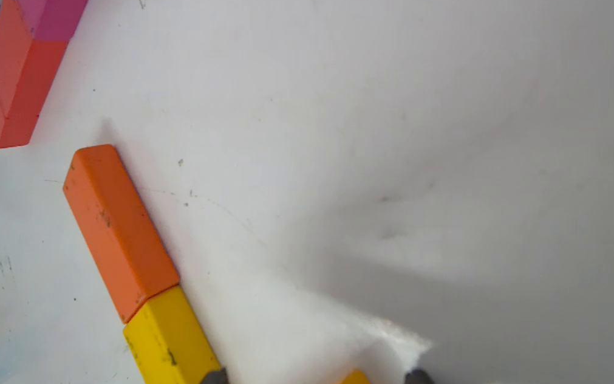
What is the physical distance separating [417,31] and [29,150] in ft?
0.759

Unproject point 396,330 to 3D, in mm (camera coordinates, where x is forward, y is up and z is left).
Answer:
(100, -31, -22)

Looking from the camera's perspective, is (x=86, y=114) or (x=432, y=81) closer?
(x=432, y=81)

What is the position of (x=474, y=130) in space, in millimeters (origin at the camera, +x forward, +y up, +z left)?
(76, 11, -32)

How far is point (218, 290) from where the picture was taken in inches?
5.54

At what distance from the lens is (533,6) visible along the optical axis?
0.213ft

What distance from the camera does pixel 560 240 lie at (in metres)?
0.072

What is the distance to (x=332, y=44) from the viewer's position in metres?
0.090

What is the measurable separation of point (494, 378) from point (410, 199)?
38 mm

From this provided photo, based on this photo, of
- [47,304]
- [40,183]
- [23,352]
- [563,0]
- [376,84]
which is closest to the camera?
[563,0]

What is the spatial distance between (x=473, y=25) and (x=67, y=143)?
18.7 centimetres

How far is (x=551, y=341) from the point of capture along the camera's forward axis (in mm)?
77

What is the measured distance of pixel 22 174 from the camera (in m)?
0.242

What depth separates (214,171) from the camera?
127 mm

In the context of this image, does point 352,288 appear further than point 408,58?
Yes

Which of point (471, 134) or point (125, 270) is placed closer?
point (471, 134)

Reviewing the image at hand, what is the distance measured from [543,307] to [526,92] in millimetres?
38

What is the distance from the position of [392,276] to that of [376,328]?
1.5 centimetres

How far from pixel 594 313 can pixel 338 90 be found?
0.063m

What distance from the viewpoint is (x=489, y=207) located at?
3.07 inches

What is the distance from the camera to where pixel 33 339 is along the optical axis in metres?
0.303

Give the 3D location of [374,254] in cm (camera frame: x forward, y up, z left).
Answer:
(9.8, -1.3, -1.6)

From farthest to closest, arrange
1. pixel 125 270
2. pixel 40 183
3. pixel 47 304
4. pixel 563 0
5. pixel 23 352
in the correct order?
pixel 23 352 → pixel 47 304 → pixel 40 183 → pixel 125 270 → pixel 563 0
